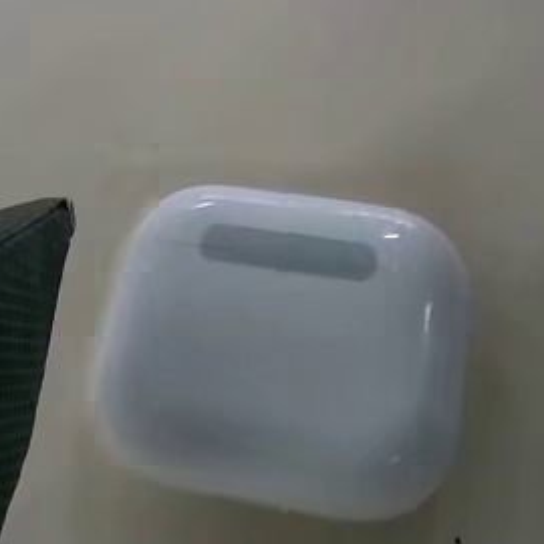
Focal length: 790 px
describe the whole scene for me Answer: A glossy white rounded case with a grey strip near its top edge lies on a plain beige surface. A dark green, textured pointed piece, likely a gripper finger, comes in from the left edge. The image is a bit blurry and dimly lit.
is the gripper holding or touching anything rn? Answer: No, nothing
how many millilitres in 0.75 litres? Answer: 750 mL
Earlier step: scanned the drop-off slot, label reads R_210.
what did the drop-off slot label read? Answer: R_210
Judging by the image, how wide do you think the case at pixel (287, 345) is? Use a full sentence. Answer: Edge to edge, the case at pixel (287, 345) spans 57 mm.
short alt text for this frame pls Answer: Glossy white case on a beige surface
